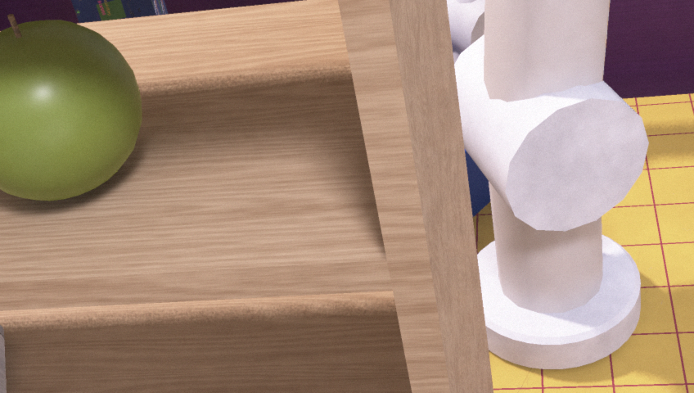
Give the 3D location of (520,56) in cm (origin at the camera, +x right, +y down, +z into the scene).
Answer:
(11.1, -9.0, 69.4)

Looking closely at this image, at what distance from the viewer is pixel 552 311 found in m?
0.82

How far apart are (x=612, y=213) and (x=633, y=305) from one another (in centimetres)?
15.1

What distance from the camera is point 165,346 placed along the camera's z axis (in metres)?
0.65

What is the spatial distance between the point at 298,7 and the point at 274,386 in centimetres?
21.1

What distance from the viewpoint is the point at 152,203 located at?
472 millimetres

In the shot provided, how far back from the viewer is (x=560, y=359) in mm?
813

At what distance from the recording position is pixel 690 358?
813 mm

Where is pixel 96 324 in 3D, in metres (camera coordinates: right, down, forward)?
(-0.156, 0.080, 0.672)

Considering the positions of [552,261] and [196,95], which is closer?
[196,95]

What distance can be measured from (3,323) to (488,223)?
0.45 meters

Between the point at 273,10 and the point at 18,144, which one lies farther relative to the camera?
the point at 273,10

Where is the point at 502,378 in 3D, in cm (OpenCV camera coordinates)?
(11.9, 13.9, 82.7)

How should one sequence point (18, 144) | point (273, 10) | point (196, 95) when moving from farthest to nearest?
1. point (273, 10)
2. point (196, 95)
3. point (18, 144)

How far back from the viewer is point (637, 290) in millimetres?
832

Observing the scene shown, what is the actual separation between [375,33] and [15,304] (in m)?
0.20

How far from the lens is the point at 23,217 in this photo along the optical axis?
1.576ft

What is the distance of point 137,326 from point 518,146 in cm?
26.6

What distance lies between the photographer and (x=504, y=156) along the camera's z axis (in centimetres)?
70.7

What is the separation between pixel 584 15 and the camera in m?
0.68

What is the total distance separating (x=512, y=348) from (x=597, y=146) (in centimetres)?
18.7

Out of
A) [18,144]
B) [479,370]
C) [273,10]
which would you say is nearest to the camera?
[18,144]
